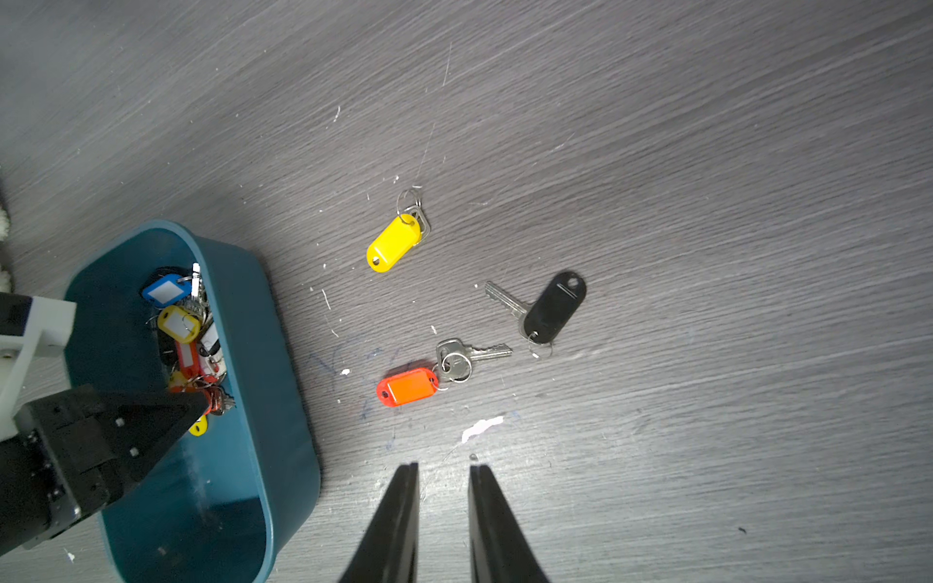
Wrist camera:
Query: How far vertically does the yellow-tagged key located at (400, 237) sit from the gripper's forward line, in the gripper's own frame?
Result: 1.5cm up
Query: Can you see if the yellow-tagged key located at (400, 237) is left of the fingertips?
Result: yes
Query: What is the depth value of the yellow-tagged key located at (400, 237)?
Result: 23.7cm
